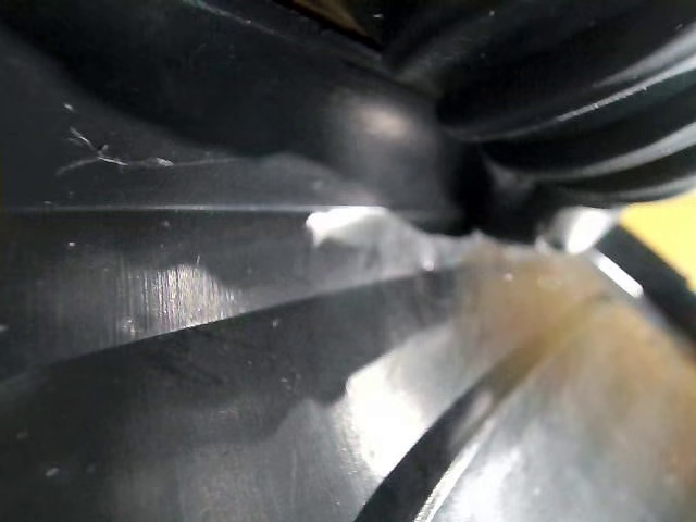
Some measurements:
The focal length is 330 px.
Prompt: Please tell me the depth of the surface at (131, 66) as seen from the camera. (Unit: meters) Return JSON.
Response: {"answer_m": 0.065}

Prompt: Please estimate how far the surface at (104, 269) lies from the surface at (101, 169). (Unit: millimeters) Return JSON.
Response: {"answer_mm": 22}

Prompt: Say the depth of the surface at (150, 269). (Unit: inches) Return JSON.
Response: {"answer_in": 3.1}

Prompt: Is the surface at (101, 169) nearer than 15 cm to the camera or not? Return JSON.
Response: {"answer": true}

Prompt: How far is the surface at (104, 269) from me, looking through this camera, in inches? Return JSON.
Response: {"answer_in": 2.9}

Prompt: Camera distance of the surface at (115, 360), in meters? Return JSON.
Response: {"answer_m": 0.069}

